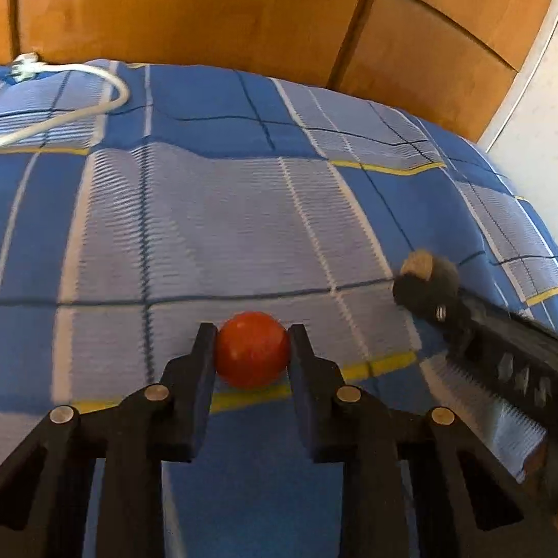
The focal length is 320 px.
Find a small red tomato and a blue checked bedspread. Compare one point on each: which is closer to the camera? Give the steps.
Small red tomato: pixel (252, 357), depth ≈ 10.6 cm
Blue checked bedspread: pixel (201, 220), depth ≈ 16.7 cm
Comparison: 10.6 < 16.7
Closer to the camera: small red tomato
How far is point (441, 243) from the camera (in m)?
0.206
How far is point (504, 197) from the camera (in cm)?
31.8
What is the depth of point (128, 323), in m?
0.124
